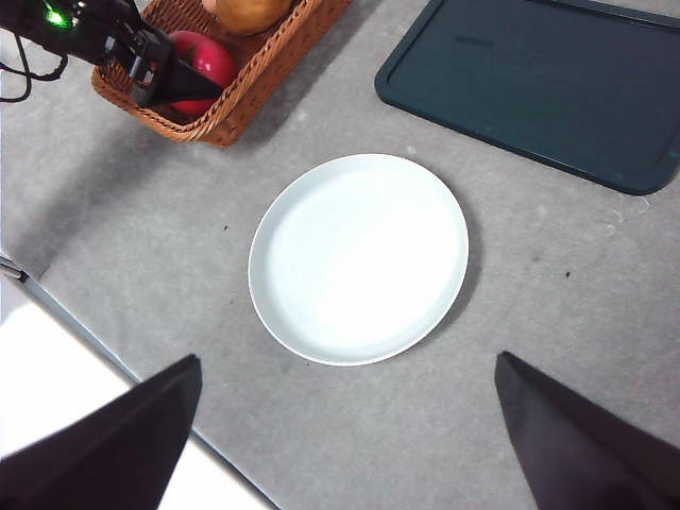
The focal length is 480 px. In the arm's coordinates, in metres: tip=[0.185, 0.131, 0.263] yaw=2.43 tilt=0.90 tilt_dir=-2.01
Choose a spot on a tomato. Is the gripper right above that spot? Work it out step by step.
Tomato: at (208, 58)
Spot straight below the gripper: (463, 455)
Offset right in the image ≈ -0.191 m
Offset up in the image ≈ 0.344 m
Image right, in the arm's axes = (cos(yaw), sin(yaw)) = (cos(2.43), sin(2.43)) = (-0.757, 0.653)
Image up, in the arm's axes = (-sin(yaw), cos(yaw)) = (-0.653, -0.757)
Move = offset right × image right + offset up × image up = -0.191 × (-0.757, 0.653) + 0.344 × (-0.653, -0.757) = (-0.080, -0.385) m
Target = tip + move = (0.185, 0.131) + (-0.080, -0.385) = (0.105, -0.254) m
Distance to move = √((-0.080)² + (-0.385)²) = 0.393 m
Lined up (within 0.02 m)? 0.393 ≥ 0.02, so no
